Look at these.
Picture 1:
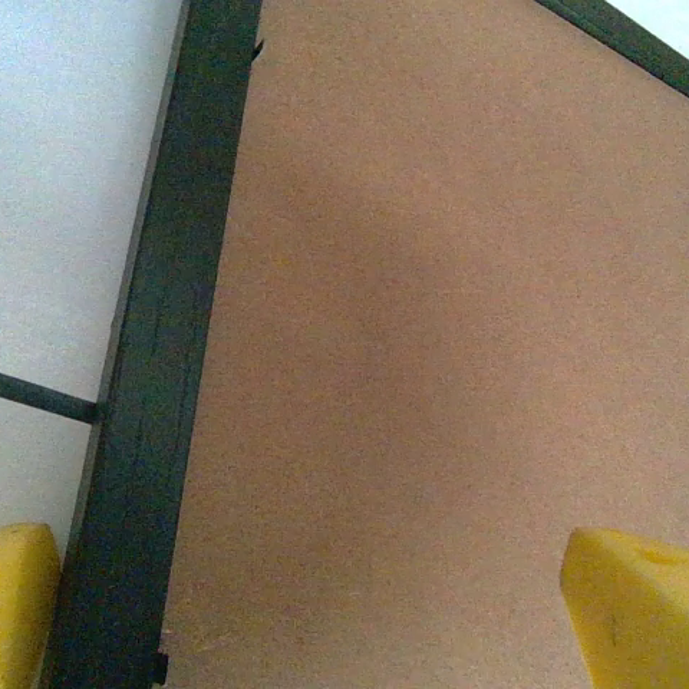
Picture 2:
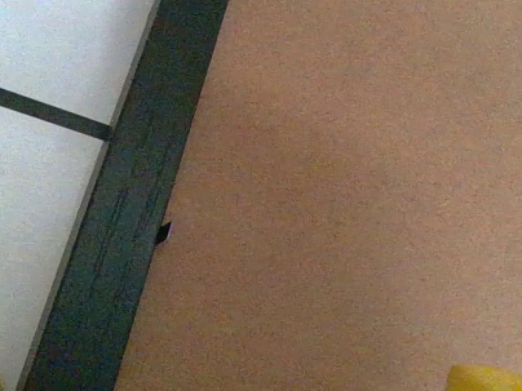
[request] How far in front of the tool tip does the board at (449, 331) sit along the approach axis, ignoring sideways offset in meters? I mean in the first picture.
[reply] Around 0.071 m to go.
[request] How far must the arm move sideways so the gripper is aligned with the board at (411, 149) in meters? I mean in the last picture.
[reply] My estimate is 0.058 m right.
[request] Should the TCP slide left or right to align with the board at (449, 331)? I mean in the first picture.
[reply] Right for the board at (449, 331).
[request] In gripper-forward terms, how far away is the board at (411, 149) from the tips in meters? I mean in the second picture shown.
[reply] It's 0.078 m.
